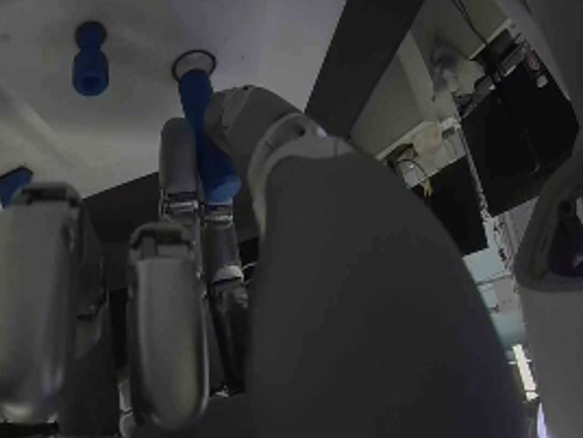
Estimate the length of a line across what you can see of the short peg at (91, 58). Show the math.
True span ≈ 2.4 cm
Edges: (91, 20), (91, 96)
Span in the image = 96 - 20 = 76 px
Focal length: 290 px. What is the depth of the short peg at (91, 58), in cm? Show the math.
Distance = focal length * true span / span in the image = 290 * 2.4 / 76 = 9.2 cm
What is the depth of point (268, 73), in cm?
16.7
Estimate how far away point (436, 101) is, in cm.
103.3
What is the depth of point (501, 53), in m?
0.76
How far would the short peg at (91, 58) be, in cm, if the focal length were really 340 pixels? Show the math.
Distance = focal length * true span / span in the image = 340 * 2.4 / 76 = 10.7 cm
